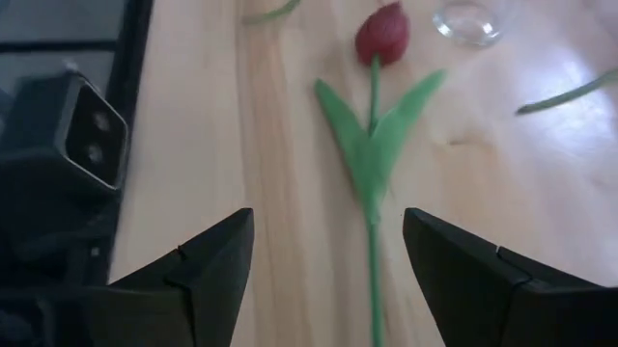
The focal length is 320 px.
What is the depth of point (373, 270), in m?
0.16
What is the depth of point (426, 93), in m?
0.20
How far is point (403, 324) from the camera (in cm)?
14.9
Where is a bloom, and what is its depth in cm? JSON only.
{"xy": [382, 35], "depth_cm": 20.4}
